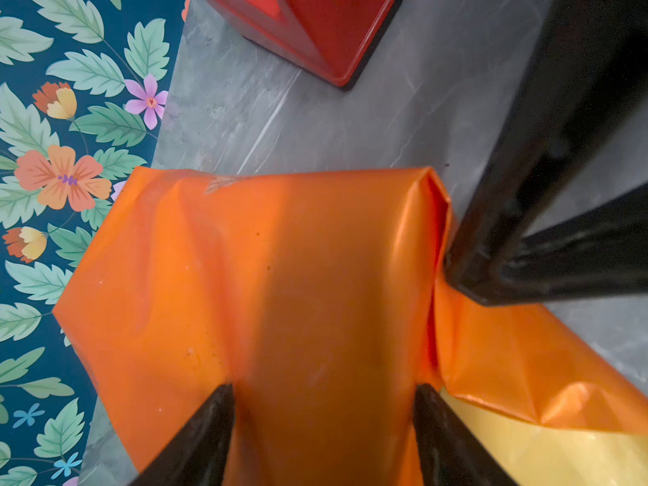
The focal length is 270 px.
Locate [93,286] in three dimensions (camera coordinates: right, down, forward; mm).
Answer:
(-119, 21, 141)

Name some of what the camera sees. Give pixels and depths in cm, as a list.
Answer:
- red tape dispenser [323,37]: 14.6 cm

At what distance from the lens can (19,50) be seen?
290 mm

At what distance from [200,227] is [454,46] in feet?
0.487

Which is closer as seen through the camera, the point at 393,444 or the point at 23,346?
the point at 393,444

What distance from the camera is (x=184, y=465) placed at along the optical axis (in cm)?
5.9

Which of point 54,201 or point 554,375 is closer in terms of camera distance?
point 554,375

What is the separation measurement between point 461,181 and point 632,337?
0.078 m

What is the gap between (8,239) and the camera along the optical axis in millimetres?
311

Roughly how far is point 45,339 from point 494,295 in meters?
0.504

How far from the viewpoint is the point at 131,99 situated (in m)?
0.364

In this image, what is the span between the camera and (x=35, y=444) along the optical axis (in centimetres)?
36.6

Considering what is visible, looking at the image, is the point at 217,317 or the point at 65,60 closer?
the point at 217,317

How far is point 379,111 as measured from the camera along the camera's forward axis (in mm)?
160

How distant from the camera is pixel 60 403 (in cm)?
37.8

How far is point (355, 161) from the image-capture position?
0.166 m

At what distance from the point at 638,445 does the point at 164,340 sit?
0.557ft

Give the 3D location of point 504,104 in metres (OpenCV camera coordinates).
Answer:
(0.081, -0.058, 0.121)
